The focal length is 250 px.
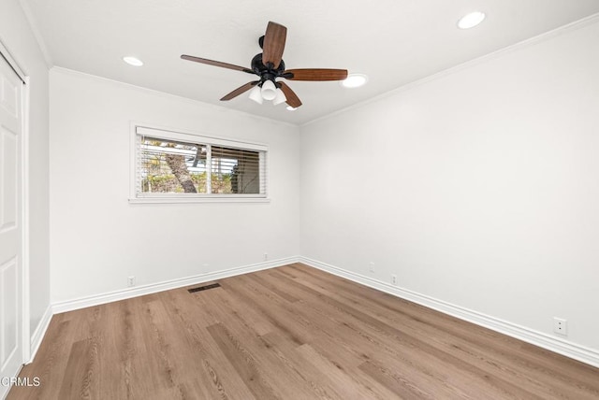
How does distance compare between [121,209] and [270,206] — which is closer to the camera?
[121,209]

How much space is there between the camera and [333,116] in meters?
4.11

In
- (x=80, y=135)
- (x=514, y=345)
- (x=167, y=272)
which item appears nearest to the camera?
(x=514, y=345)

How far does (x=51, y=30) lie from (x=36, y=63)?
323 millimetres

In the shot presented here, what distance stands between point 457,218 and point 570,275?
0.92 m

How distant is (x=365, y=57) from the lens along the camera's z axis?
2.48 metres

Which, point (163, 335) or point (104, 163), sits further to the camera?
point (104, 163)

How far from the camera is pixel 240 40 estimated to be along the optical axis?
2217 mm

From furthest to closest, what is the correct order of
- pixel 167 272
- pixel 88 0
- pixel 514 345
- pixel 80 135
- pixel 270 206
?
pixel 270 206 → pixel 167 272 → pixel 80 135 → pixel 514 345 → pixel 88 0

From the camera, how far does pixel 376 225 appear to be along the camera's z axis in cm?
349

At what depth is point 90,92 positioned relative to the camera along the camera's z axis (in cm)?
288

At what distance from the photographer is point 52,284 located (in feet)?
8.85

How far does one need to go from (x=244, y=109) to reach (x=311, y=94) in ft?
3.95

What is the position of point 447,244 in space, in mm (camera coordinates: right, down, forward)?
(1630, 488, 2744)

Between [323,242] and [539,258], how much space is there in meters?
2.76

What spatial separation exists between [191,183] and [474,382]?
12.3 feet

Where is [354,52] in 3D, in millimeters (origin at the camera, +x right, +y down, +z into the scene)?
(526, -1415, 2398)

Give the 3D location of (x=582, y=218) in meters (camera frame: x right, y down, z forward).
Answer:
(2.22, 0.14, 1.96)

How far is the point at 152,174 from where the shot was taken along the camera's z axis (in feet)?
11.1

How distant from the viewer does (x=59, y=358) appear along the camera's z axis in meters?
1.96

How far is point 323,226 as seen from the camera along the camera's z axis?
4352 mm

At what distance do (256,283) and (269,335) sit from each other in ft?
4.55

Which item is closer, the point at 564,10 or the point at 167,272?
the point at 564,10
